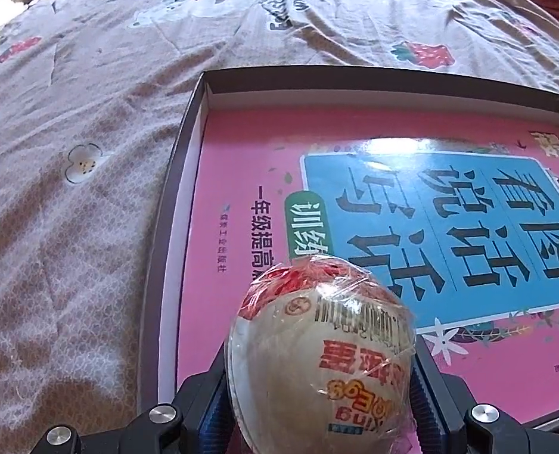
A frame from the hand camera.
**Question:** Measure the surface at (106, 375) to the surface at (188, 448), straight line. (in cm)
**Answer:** ~7.3 cm

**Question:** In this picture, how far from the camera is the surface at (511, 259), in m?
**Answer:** ~0.155 m

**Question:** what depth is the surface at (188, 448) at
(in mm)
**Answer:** ~69 mm

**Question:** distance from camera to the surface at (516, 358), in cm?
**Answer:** ~12.2 cm

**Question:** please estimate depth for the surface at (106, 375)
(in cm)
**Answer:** ~12.4 cm

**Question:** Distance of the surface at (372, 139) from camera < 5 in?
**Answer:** no

